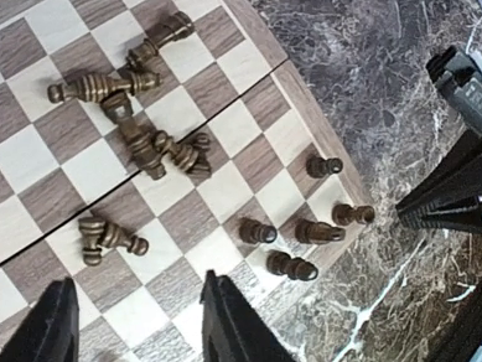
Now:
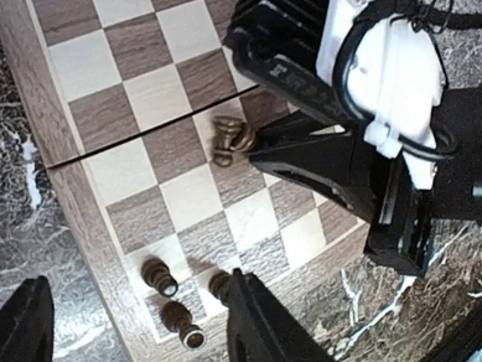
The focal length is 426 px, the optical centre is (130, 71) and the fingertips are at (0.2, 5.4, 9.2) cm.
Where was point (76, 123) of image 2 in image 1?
out of view
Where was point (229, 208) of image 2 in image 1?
[108, 312]
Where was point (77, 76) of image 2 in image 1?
out of view
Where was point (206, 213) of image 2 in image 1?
[84, 322]
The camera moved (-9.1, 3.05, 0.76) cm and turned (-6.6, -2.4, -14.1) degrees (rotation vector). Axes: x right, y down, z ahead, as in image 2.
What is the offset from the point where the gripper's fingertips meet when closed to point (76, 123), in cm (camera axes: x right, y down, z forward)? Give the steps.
Match in image 1: out of view, so can't triangulate
Estimated depth ≈ 21.4 cm
Right of the camera = (x - centre x) × depth / focal length = (76 - 130) × 21.4 / 426 = -2.7 cm
Down from the camera = (y - centre y) × depth / focal length = (123 - 71) × 21.4 / 426 = 2.6 cm
Offset = (right, down, depth) - fingertips = (-2.7, 2.6, 21.4) - (0.2, 5.4, 9.2) = (-2.9, -2.8, 12.2) cm
Would closing now pinch that exact spot? no
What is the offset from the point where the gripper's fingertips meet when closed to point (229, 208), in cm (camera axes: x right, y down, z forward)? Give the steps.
Match in image 1: (108, 312)
Lens distortion: too large to triangulate
Estimated depth ≈ 23.0 cm
Right of the camera ≈ 5.6 cm
Down from the camera ≈ 7.8 cm
Offset = (right, down, depth) - fingertips = (5.6, 7.8, 23.0) - (0.2, 5.4, 9.2) = (5.4, 2.4, 13.8) cm
Would closing now pinch that exact spot? no
